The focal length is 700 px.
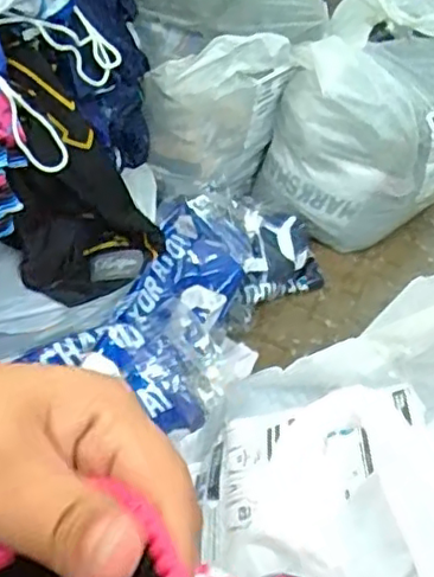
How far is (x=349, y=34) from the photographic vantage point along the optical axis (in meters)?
1.361

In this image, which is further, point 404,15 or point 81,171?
point 404,15

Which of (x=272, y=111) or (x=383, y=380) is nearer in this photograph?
(x=383, y=380)

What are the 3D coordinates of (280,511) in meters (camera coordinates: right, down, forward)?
(0.064, 0.226, 0.759)

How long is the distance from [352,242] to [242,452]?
70.7 centimetres

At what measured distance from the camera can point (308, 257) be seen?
1.406 metres

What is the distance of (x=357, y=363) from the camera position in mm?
772

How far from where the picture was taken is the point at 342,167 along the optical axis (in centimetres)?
134.4

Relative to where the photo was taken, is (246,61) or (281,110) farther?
(281,110)

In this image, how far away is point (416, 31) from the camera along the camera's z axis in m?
1.372

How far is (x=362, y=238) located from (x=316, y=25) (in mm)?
433

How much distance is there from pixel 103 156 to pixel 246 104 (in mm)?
348

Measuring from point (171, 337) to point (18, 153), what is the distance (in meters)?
0.365

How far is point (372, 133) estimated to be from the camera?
4.303 feet

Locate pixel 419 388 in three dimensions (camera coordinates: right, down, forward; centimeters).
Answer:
(20.7, 10.0, 75.3)

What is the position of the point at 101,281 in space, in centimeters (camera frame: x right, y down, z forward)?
(-18.8, -1.2, 113.2)

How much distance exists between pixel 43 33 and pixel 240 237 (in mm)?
497

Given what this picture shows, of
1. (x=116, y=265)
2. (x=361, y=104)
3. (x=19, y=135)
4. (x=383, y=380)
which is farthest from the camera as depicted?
(x=361, y=104)

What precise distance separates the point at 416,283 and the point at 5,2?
0.657 metres

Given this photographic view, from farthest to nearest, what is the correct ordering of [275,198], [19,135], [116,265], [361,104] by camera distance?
[275,198], [361,104], [116,265], [19,135]

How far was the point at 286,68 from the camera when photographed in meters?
1.309

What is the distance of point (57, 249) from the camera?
1.102 metres

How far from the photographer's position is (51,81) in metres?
1.024
